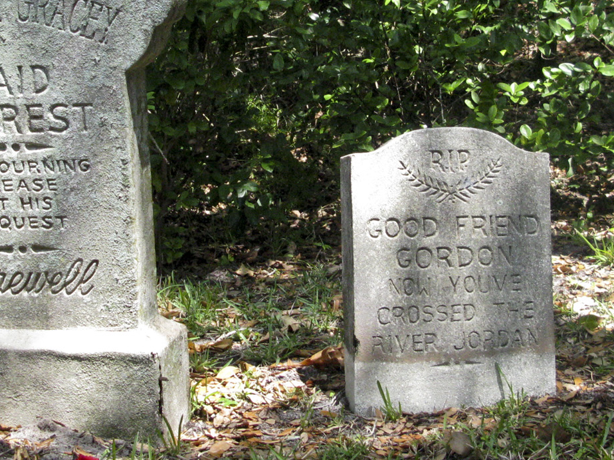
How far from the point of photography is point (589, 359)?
185 inches

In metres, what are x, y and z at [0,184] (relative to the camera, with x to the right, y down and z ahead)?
(-1.26, -0.19, 3.86)

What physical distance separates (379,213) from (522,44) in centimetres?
396

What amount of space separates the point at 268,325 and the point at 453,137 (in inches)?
70.5

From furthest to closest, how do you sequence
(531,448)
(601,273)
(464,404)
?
(601,273) → (464,404) → (531,448)

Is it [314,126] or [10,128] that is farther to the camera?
[314,126]

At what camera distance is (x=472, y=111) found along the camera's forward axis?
7.06m

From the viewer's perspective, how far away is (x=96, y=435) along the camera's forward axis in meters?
3.86

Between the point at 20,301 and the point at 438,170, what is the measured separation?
6.06 feet

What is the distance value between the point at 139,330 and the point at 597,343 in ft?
7.97

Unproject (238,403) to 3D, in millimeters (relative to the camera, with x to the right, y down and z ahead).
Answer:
(-307, 774, 4329)

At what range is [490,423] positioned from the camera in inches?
155

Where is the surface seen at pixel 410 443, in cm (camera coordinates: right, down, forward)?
(40, 83, 378)

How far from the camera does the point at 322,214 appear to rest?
799 cm

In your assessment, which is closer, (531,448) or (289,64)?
(531,448)

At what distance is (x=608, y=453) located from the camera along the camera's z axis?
3.41 m

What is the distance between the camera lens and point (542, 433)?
371cm

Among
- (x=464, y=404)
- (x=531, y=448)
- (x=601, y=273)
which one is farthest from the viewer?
(x=601, y=273)

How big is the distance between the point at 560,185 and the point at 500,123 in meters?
1.83

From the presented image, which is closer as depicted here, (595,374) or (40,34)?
(40,34)

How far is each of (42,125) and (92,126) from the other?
8.3 inches

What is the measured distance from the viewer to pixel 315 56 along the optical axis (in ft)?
21.9

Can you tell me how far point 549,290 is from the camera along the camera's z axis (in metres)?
4.32
